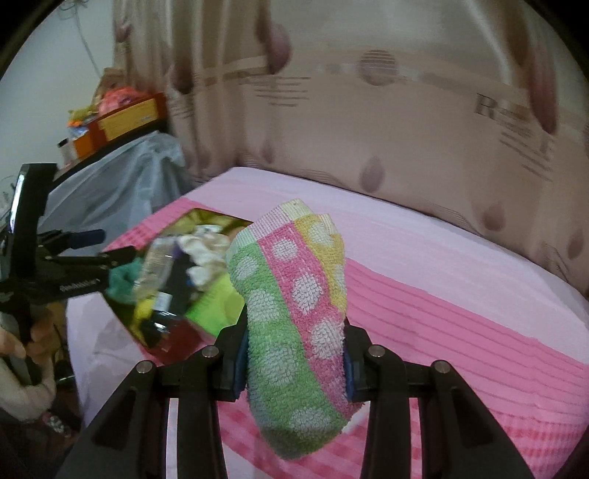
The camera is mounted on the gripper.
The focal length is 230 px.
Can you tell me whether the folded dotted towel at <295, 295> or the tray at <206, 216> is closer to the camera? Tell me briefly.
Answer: The folded dotted towel is in front.
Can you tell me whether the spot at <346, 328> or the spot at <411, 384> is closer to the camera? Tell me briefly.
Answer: The spot at <411, 384> is in front.
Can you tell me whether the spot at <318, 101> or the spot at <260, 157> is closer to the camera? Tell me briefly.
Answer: The spot at <318, 101> is in front.
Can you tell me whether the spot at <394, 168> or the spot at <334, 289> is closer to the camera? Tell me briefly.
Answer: The spot at <334, 289> is in front.
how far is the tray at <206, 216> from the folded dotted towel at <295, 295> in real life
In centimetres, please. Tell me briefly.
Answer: approx 34.6 centimetres
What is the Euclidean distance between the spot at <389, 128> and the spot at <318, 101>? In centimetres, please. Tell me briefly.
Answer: The distance is about 15.8 centimetres.
